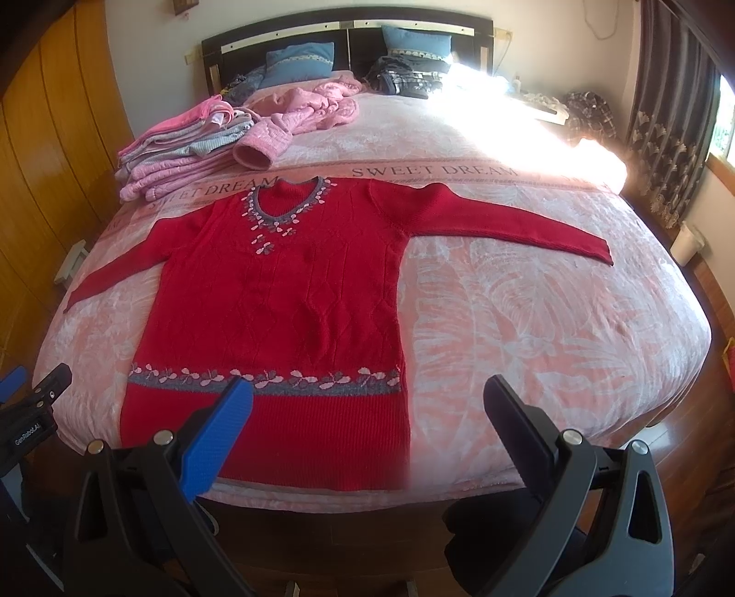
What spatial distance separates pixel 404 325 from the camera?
347 millimetres

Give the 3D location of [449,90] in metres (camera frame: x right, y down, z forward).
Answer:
(0.417, -1.098, 1.121)

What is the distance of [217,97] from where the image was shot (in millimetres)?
604

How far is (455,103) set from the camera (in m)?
1.047

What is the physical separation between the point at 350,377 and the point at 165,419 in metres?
0.250

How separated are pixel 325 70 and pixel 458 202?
4.454 ft

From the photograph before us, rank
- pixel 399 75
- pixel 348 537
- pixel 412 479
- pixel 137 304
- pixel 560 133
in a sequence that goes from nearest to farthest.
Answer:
pixel 412 479 < pixel 137 304 < pixel 348 537 < pixel 399 75 < pixel 560 133

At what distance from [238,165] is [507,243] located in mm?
710

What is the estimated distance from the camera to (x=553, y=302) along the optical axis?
1.167 feet

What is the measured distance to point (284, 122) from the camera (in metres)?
0.711

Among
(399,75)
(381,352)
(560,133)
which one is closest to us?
(381,352)

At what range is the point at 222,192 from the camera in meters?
0.584

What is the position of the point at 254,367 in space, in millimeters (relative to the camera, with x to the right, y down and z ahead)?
(-139, 81, 315)

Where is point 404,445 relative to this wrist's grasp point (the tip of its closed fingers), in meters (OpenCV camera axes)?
(0.035, 0.108, 0.124)

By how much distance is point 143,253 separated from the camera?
0.439 metres

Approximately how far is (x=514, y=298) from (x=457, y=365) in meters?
0.141

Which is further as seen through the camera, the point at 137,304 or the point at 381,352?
the point at 137,304

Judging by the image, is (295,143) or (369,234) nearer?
(369,234)

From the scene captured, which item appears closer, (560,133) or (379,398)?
(379,398)

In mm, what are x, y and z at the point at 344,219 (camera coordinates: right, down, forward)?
(-43, -141, 473)

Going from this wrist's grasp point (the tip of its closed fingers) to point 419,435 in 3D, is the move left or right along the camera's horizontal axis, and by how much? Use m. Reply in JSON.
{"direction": "right", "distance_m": 0.050}

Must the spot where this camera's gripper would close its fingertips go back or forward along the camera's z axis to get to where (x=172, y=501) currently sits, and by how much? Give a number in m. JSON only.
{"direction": "back", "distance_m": 0.087}

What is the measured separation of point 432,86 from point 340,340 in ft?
4.664

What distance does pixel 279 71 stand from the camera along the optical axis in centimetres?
114.0

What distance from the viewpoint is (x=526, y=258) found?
0.412 m

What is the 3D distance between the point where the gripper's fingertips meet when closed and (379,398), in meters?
0.172

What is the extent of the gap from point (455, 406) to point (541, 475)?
22.9 cm
